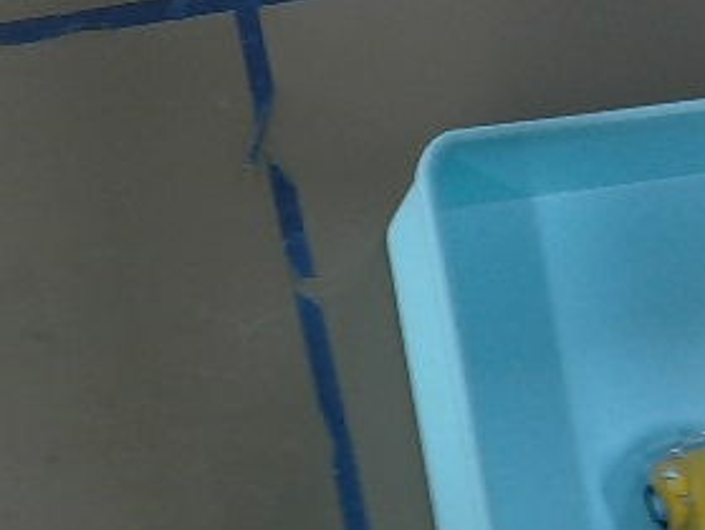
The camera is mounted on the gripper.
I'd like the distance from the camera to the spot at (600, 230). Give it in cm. approx. 49.5 cm
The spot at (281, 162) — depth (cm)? approx. 47.8 cm
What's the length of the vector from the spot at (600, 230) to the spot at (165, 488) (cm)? approx. 20.7 cm
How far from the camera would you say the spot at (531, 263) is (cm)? approx. 48.8 cm
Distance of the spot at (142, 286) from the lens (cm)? approx. 46.2 cm
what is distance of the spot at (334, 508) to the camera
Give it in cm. approx. 46.5 cm
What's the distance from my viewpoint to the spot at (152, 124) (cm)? approx. 47.0 cm
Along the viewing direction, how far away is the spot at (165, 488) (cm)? approx. 45.4 cm
